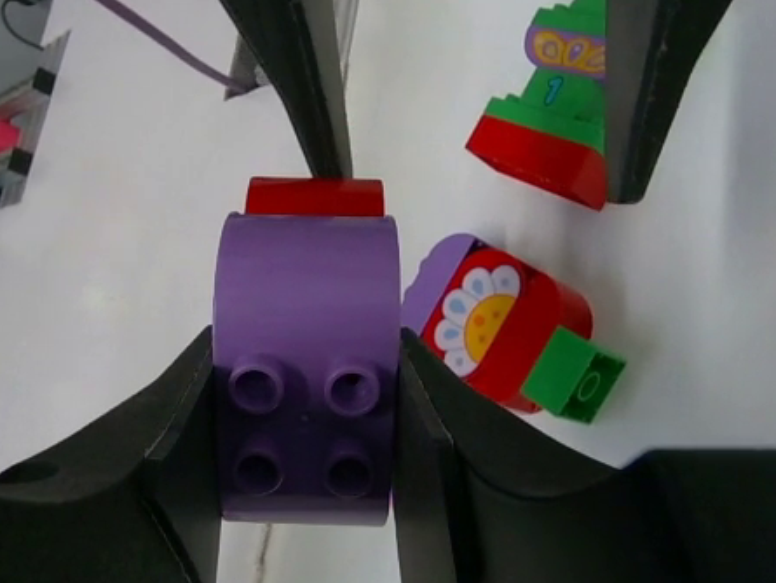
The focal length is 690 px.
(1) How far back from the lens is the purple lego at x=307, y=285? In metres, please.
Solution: 0.118 m
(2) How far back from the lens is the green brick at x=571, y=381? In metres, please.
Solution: 0.265 m
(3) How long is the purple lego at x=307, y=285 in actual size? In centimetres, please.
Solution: 5.6 cm
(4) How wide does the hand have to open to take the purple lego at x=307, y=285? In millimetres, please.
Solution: 30 mm
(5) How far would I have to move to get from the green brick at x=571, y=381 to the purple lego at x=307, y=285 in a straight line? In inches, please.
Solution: 7.2 in
